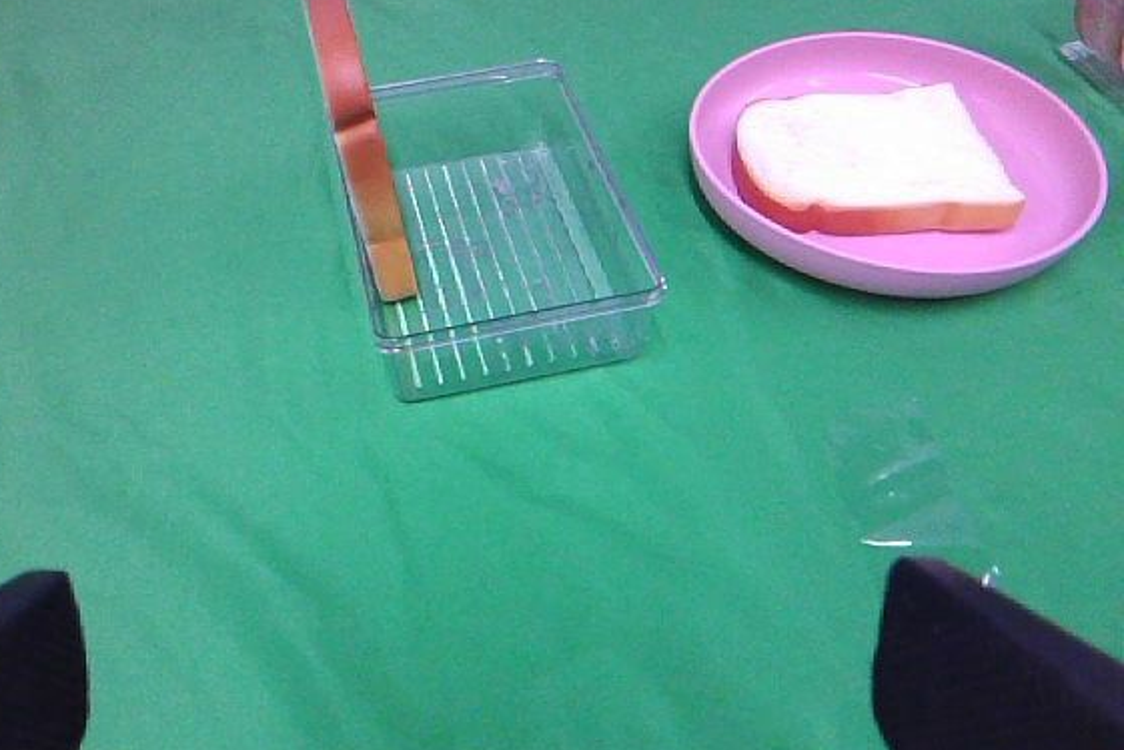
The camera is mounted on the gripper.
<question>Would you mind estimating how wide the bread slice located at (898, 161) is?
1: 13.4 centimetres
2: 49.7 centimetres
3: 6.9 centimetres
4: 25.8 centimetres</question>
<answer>1</answer>
